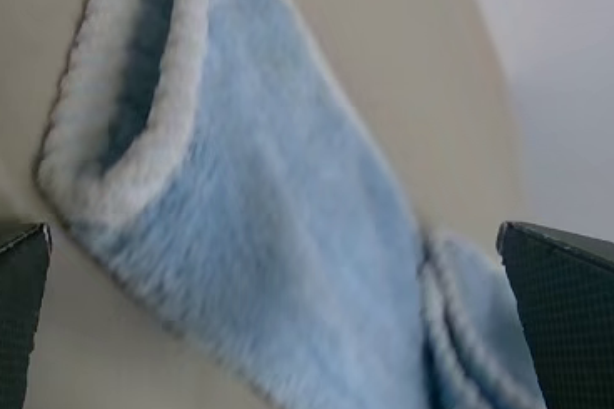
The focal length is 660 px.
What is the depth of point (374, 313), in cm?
20.5
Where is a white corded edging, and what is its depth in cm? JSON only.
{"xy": [90, 196], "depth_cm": 10.0}
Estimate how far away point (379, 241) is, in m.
0.220
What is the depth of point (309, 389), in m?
0.156
